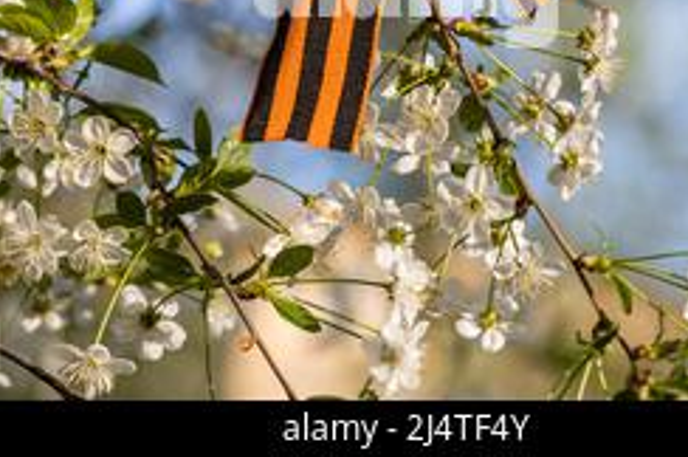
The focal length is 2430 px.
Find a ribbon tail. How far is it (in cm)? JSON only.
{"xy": [325, 32], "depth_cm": 71.0}
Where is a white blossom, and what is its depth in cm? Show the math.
Location: (91, 368)
Opposite edges: (60, 365), (131, 373)
Apparent span = √((131 - 60)² + (373 - 365)²) = 71 px
Actual span ≈ 2.1 cm
Distance = focal length × actual span / apparent span = 2430 × 2.1 / 71 = 71.9 cm
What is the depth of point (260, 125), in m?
0.695
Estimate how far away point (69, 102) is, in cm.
72.6
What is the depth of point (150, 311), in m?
0.725
